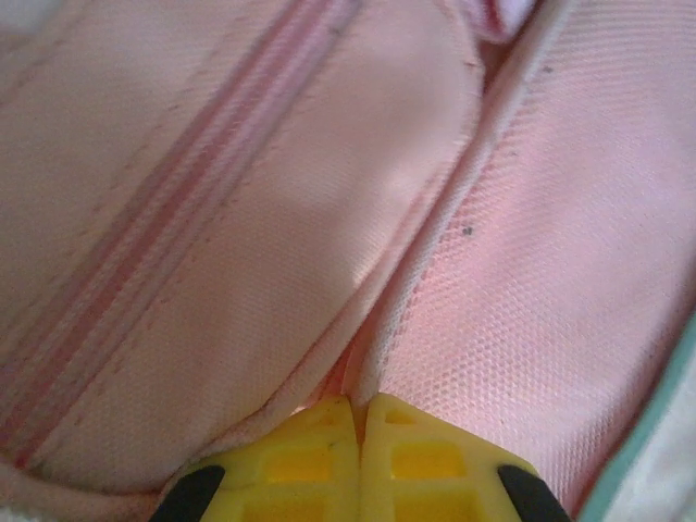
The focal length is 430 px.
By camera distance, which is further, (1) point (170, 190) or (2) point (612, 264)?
(2) point (612, 264)

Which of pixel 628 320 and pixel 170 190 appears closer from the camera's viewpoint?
pixel 170 190

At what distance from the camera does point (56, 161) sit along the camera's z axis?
0.076 metres

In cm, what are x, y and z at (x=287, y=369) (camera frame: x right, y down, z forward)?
(-1.2, 2.1, 8.7)

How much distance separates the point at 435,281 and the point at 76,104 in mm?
82

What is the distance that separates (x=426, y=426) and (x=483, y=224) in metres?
0.053

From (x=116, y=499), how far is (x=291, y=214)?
0.196 feet

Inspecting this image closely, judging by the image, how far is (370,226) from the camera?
0.092 m

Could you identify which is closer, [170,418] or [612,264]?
[170,418]

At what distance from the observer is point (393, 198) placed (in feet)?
0.312

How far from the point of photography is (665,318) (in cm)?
14.3

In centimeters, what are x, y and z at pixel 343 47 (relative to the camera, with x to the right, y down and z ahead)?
(-0.1, -4.7, 9.2)

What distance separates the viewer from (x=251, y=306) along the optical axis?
85 mm

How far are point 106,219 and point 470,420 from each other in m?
0.093

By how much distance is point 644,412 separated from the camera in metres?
0.141

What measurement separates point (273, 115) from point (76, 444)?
0.230 ft

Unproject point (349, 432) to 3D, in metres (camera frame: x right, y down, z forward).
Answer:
(0.001, 0.031, 0.080)

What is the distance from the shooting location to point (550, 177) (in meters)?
0.118

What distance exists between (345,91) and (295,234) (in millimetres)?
33

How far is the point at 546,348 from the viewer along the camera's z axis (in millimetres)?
121

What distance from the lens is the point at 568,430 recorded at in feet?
0.419
